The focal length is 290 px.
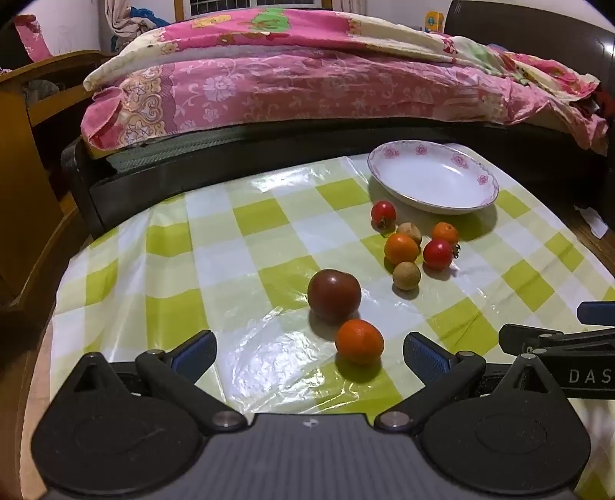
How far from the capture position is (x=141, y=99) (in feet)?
0.962

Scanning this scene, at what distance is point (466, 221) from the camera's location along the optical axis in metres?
0.318

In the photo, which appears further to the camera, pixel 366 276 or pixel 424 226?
pixel 424 226

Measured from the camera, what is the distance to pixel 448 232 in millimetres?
272

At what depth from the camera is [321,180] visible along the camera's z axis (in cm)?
38.0

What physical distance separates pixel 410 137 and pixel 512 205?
20.7 centimetres

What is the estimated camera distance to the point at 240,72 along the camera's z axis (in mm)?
323

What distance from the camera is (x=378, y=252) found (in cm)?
28.8

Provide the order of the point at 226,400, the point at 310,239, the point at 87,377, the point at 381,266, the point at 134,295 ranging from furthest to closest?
the point at 310,239 → the point at 381,266 → the point at 134,295 → the point at 226,400 → the point at 87,377

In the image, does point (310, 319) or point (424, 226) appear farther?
point (424, 226)

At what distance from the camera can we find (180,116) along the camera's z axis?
0.324 meters

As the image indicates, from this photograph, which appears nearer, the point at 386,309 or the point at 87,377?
the point at 87,377

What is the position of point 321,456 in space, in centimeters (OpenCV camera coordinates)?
(0.2, 3.9, 4.9)

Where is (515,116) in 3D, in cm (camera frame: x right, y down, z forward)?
(46.5, -33.8, 45.5)

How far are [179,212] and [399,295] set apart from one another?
0.928 ft

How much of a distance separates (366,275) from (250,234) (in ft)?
0.440

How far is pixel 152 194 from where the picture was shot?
0.360 m

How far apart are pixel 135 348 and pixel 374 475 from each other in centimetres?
21.6

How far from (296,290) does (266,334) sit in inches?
2.00

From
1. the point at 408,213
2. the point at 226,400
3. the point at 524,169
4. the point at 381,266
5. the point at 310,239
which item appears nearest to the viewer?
the point at 226,400

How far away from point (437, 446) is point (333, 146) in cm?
42.3

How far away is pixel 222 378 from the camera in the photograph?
0.194 metres

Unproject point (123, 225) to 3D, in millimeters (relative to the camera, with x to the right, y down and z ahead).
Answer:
(-269, -59, 346)
